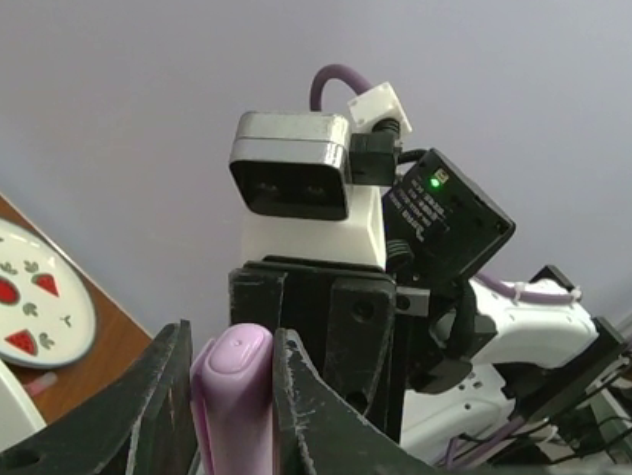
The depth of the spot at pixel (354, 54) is 0.724 m.
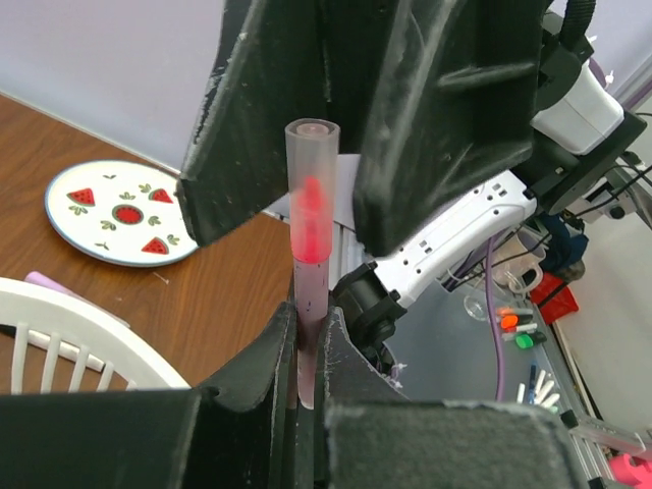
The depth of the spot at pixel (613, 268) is 2.320 m.
